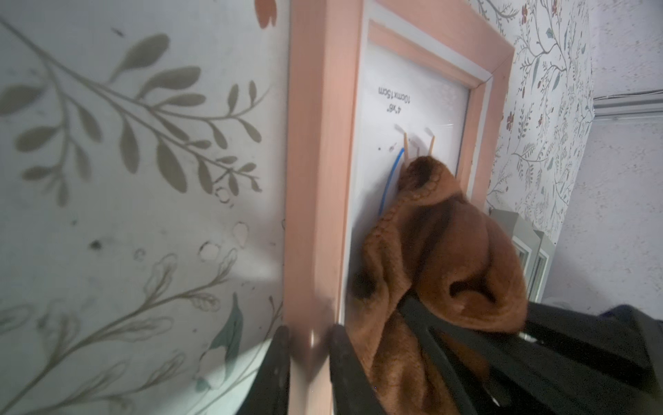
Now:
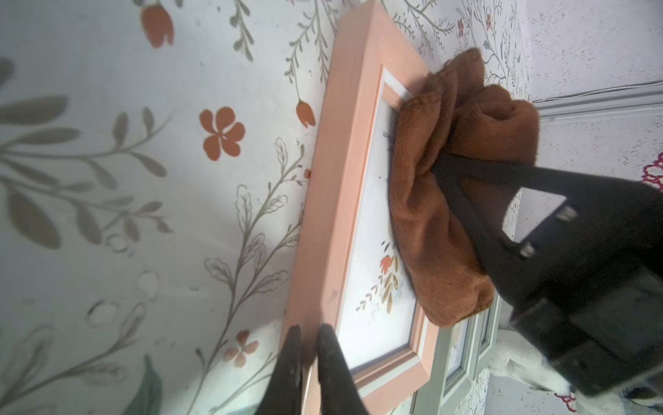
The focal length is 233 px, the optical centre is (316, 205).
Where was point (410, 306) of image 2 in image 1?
hidden
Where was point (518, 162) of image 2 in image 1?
moved
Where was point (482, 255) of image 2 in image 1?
moved
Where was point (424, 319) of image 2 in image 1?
hidden
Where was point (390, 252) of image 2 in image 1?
hidden
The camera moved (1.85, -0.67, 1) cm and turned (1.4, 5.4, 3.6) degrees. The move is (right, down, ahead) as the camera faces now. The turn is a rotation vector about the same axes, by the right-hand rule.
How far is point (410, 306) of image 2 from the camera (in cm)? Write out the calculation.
In image 1: hidden, so can't triangulate
Estimated depth ≈ 17.0 cm
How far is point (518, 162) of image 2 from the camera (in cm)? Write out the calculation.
In image 1: it moved, so can't triangulate
Estimated depth ≈ 12.2 cm
